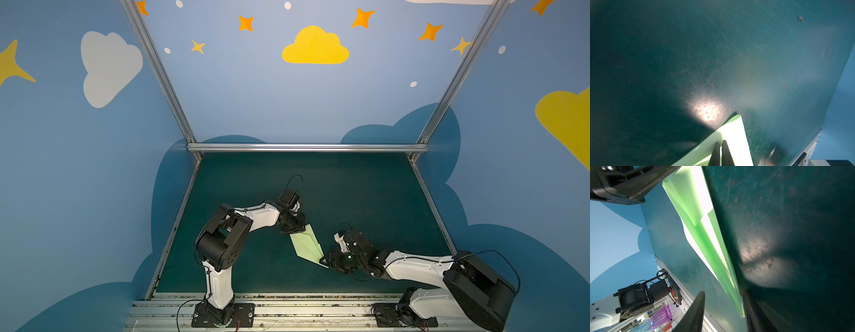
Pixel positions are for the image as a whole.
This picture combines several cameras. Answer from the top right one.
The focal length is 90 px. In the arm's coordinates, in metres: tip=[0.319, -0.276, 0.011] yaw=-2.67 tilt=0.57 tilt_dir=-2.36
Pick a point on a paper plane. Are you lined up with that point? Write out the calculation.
Paper plane: at (733, 136)
Where the gripper would land: (719, 140)
Gap right in the picture ≈ 0.017 m
Gap up in the picture ≈ -0.004 m
Picture right, in the arm's axes = (cos(yaw), sin(yaw)) = (cos(-2.67), sin(-2.67)) = (-0.891, -0.454)
Picture up, in the arm's axes = (-sin(yaw), cos(yaw)) = (0.454, -0.891)
Move = gap right · picture right + gap up · picture up = 0.017 · (-0.891, -0.454) + (-0.004) · (0.454, -0.891) = (-0.017, -0.004) m
New position = tip + move = (0.319, -0.276) + (-0.017, -0.004) = (0.302, -0.280) m
Distance to move = √((-0.017)² + (-0.004)²) = 0.017 m
Lined up (within 0.02 m)? 0.017 < 0.02, so yes
